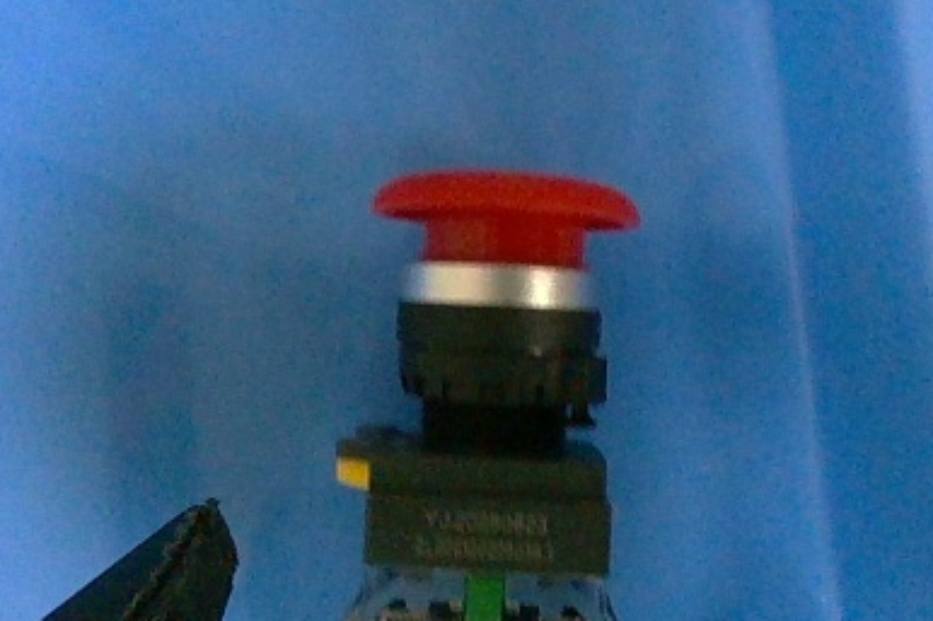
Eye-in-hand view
Q1. How far in the gripper's pointing direction does the blue tray near 88,97 lie beyond the fingertips? Give it in centimeters. Roughly is fine. Answer in a sentence.
A1. In the pointing direction, the distance still to close between the jaws and the blue tray near 88,97 is 8 centimetres.

Q2. Would the gripper have to move left or right to meet the blue tray near 88,97? Answer in a sentence.
A2. To grasp the blue tray near 88,97, the jaws have to slide left.

